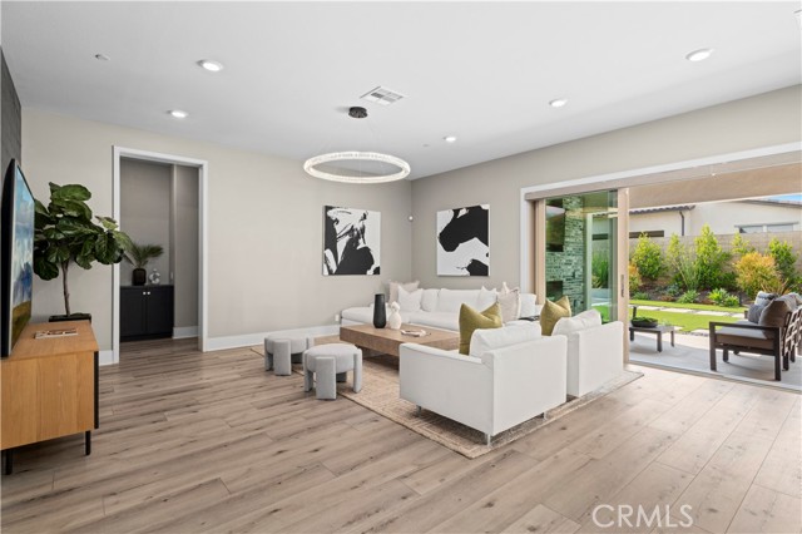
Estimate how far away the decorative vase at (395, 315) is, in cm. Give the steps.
Edge pixels: (394, 301), (394, 329)
True span ≈ 38.1 cm
Span in pixels = 329 - 301 = 28 px
Focal length ≈ 380 px
Depth = focal length * true span / span in pixels = 380 * 38.1 / 28 = 517.1 cm
